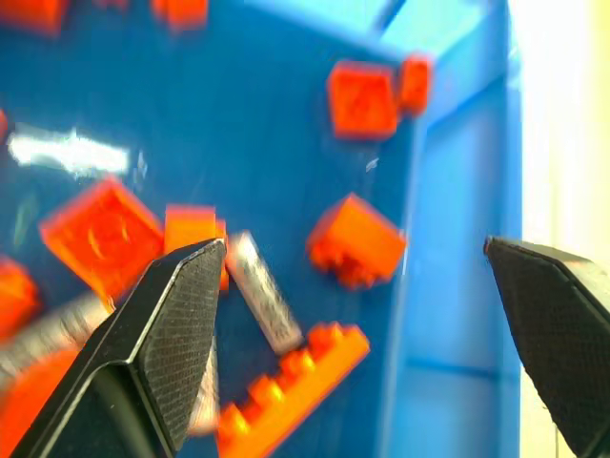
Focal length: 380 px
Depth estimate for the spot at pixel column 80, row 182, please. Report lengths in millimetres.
It's roughly 146 mm from the lens.
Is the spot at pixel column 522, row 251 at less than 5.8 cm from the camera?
No
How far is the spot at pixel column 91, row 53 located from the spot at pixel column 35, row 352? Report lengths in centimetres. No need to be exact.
The distance is about 12 cm.
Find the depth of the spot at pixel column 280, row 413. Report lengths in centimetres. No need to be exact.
Roughly 13 cm from the viewpoint.
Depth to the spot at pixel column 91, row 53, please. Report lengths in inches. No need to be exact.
Somewhere near 6 in.
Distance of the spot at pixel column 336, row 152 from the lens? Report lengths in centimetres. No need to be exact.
About 19 cm from the camera.
